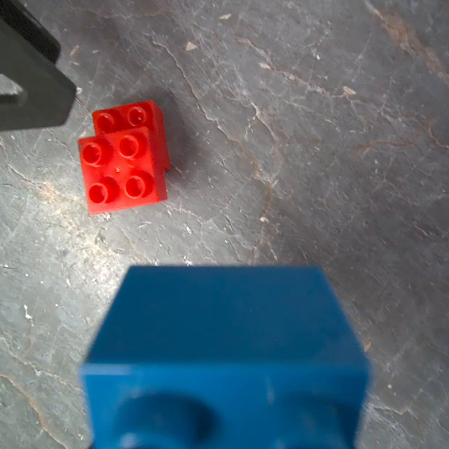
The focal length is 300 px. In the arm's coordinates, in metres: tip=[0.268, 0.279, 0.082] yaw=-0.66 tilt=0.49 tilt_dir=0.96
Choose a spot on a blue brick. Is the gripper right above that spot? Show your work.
Blue brick: pixel (277, 369)
Going straight down, the gripper lands at: (224, 295)
Error right in the image ≈ 0.012 m
Error up in the image ≈ 0.021 m, ignoring height (the point only appears below the landing spot because of the viewpoint)
Image right, in the arm's axes = (cos(yaw), sin(yaw)) = (cos(-0.66), sin(-0.66)) = (0.790, -0.613)
Image up, in the arm's axes = (-sin(yaw), cos(yaw)) = (0.613, 0.790)
Move = error right × image right + error up × image up = 0.012 × (0.790, -0.613) + 0.021 × (0.613, 0.790) = (0.022, 0.009) m
New position = tip + move = (0.268, 0.279) + (0.022, 0.009) = (0.290, 0.288) m
Distance to move = √(0.022² + 0.009²) = 0.024 m
Lined up (within 0.02 m)? 0.024 ≥ 0.02, so no
